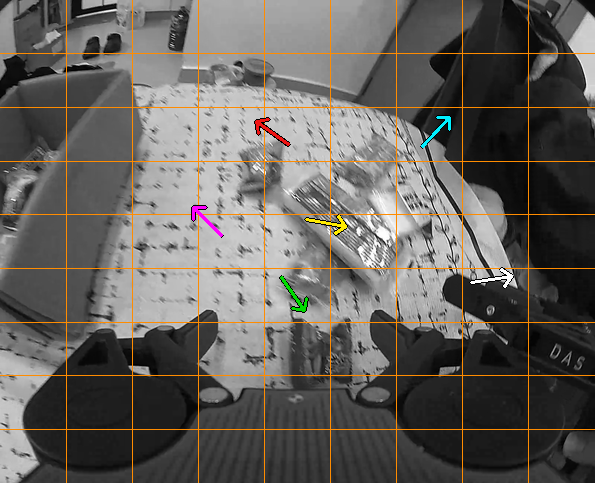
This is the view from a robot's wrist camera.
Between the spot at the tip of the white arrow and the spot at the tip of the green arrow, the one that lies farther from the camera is the spot at the tip of the white arrow.
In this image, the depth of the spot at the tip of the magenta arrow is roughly 22 cm.
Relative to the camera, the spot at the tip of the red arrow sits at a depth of 30 cm.
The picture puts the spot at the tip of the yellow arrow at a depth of 22 cm.
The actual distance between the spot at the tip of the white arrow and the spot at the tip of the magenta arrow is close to 35 cm.
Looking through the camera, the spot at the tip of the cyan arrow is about 37 cm away.
